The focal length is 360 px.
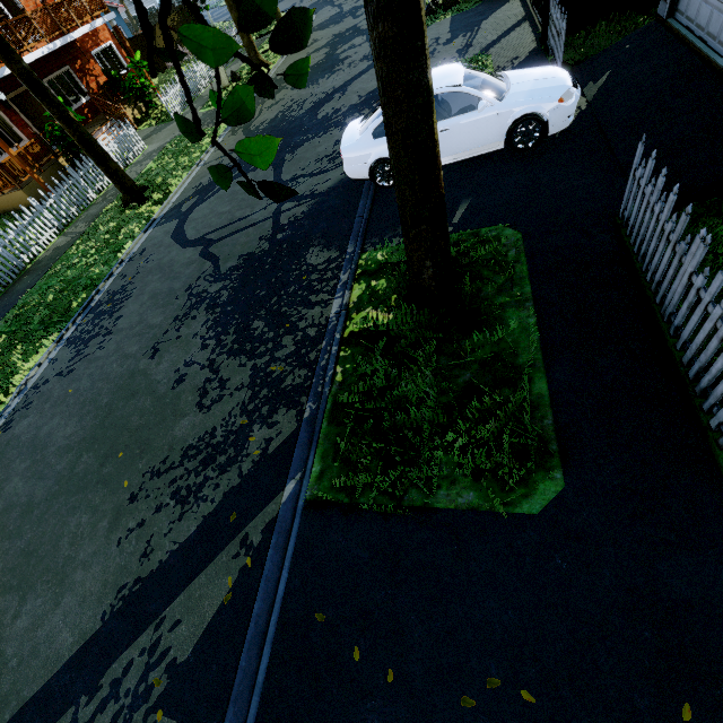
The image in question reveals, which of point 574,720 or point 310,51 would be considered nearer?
point 574,720

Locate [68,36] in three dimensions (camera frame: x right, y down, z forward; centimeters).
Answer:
(-1240, -1374, 1529)

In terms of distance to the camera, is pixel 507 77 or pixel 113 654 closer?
pixel 113 654

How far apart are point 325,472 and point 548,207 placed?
539 cm

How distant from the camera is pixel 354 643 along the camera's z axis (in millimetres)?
3299

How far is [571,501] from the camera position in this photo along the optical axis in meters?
3.38

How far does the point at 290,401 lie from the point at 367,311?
190 centimetres

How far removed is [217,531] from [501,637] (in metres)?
3.23

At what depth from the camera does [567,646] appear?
111 inches

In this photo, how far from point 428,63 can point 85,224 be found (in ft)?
44.3

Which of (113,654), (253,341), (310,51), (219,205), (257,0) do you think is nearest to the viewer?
(257,0)

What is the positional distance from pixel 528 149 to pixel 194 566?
863 cm

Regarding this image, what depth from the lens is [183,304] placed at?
7.62 meters

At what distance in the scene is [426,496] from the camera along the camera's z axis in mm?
3842

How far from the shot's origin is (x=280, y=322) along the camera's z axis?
6355 millimetres

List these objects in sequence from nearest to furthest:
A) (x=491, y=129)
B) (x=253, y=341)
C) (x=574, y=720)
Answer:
(x=574, y=720) → (x=253, y=341) → (x=491, y=129)

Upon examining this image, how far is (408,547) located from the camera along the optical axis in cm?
361

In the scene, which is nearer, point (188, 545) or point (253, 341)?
point (188, 545)

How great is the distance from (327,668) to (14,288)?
13.3 m

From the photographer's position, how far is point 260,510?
4.40 metres

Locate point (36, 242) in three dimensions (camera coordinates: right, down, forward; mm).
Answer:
(-11195, -4108, 12461)

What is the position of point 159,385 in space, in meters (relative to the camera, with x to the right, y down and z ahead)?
(-3.51, 0.42, 6.30)

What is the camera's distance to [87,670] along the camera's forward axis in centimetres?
388
